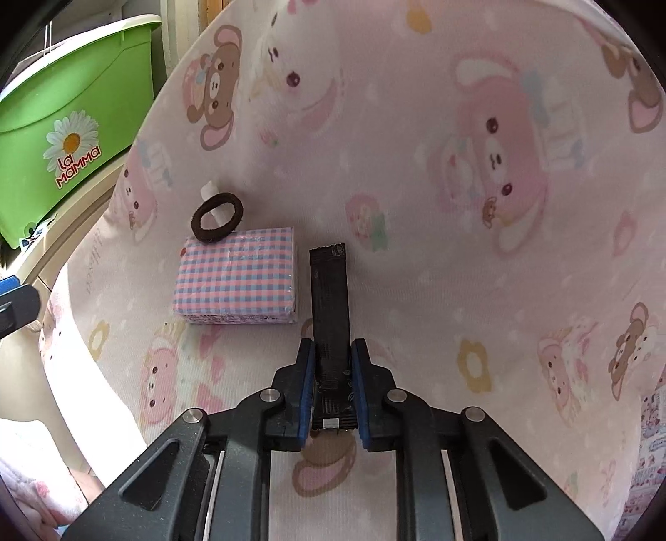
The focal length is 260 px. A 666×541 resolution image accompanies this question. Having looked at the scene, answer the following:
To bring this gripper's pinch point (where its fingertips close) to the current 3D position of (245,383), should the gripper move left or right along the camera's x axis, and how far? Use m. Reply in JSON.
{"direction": "left", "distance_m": 0.049}

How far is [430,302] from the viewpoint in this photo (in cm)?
14.0

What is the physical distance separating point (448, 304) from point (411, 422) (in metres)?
0.089

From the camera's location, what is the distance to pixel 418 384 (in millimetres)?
128

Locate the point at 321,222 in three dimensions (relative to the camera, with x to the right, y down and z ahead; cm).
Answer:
(-0.7, -3.4, 14.7)

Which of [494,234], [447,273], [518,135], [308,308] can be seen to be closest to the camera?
[518,135]

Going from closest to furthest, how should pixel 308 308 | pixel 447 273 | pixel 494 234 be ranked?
pixel 494 234, pixel 447 273, pixel 308 308

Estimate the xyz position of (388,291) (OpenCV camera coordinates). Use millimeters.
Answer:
(32, 6, 147)

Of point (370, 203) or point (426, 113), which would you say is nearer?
point (426, 113)

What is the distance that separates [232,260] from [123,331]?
107 millimetres

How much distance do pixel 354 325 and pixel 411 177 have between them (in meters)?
0.089

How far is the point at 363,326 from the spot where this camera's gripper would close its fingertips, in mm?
28

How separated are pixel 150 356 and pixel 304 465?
115 millimetres

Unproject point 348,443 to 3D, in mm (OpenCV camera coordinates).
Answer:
(8, 80, 108)

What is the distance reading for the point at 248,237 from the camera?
5.60 inches

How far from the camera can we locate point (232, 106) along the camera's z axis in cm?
13.1

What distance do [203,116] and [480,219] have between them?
188 mm

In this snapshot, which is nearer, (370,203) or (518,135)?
(518,135)

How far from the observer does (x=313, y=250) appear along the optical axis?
0.147 metres

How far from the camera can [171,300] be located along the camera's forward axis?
0.509 feet

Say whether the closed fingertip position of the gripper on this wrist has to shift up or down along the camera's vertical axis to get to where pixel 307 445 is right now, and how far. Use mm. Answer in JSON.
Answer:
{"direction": "down", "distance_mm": 45}

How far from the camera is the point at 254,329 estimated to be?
14.7 cm

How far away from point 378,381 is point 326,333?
0.043 meters

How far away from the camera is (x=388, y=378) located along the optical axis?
0.301 feet

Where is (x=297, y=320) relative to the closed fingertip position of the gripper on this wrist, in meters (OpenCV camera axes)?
(-0.022, -0.013, 0.020)

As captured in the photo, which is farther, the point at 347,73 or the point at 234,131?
the point at 234,131

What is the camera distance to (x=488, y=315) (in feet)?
0.435
